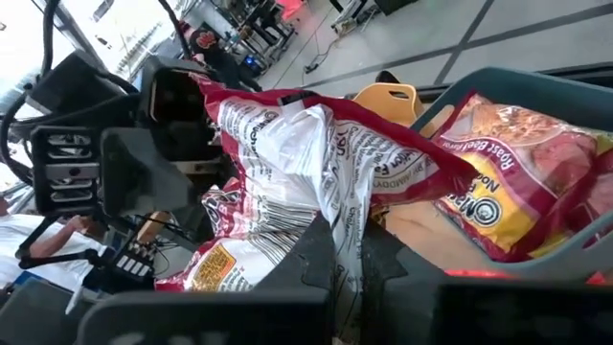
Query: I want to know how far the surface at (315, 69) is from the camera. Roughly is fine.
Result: 3.83 m
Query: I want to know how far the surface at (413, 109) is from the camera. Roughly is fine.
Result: 0.41 m
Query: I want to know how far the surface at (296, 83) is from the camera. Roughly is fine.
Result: 3.73 m
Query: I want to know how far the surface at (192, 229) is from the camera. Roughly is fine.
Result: 0.52 m
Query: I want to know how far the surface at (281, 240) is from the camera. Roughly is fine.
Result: 0.11 m
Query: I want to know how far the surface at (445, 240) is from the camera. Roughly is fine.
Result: 0.35 m
